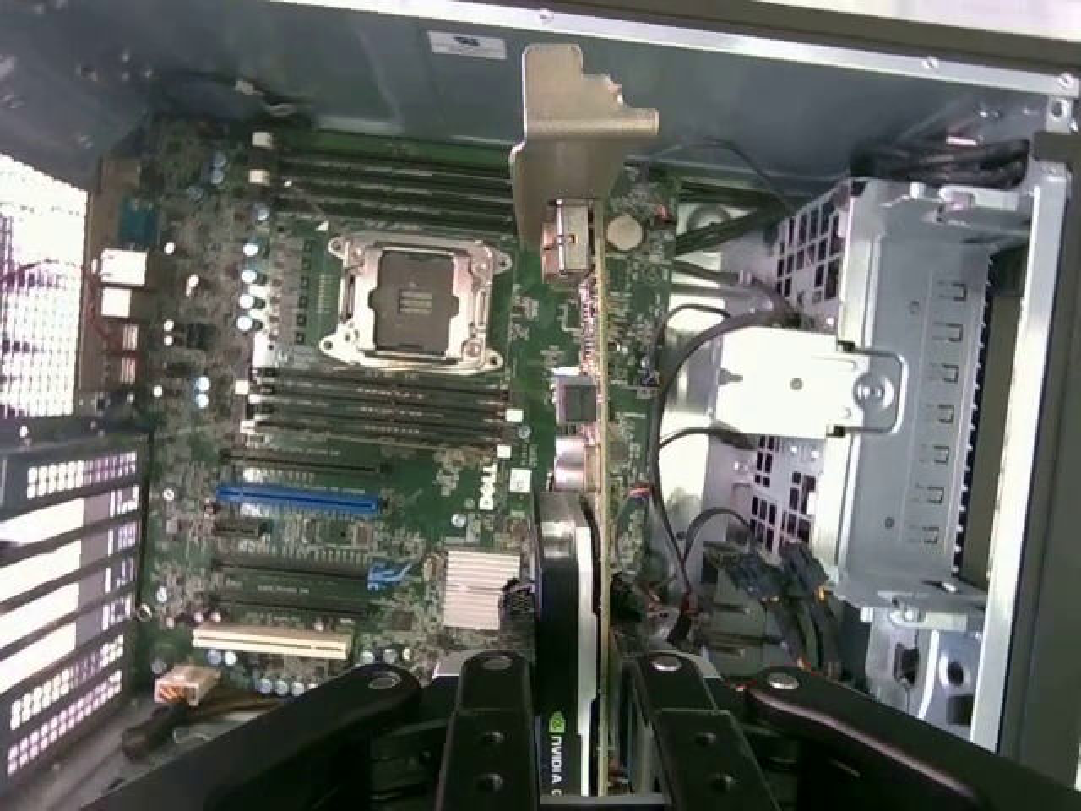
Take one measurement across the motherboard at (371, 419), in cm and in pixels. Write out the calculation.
True size ≈ 29.9 cm
Opposite edges: (127, 394), (644, 449)
Size in pixels = √((644 - 127)² + (449 - 394)²) = 520 px
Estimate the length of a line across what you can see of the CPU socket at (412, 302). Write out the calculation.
True size ≈ 8.5 cm
Opposite edges: (341, 296), (489, 309)
Size in pixels = √((489 - 341)² + (309 - 296)²) = 149 px
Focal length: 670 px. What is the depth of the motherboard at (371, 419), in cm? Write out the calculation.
Distance = focal length × true size / size in pixels = 670 × 29.9 / 520 = 38.5 cm
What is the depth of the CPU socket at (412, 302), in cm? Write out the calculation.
Distance = focal length × true size / size in pixels = 670 × 8.5 / 149 = 38.2 cm
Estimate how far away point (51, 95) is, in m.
0.276
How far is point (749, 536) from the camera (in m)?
0.392
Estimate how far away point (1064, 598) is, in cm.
24.6
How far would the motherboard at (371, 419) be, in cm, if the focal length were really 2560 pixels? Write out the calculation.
Distance = focal length × true size / size in pixels = 2560 × 29.9 / 520 = 147.2 cm
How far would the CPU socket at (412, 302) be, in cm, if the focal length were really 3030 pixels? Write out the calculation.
Distance = focal length × true size / size in pixels = 3030 × 8.5 / 149 = 172.9 cm
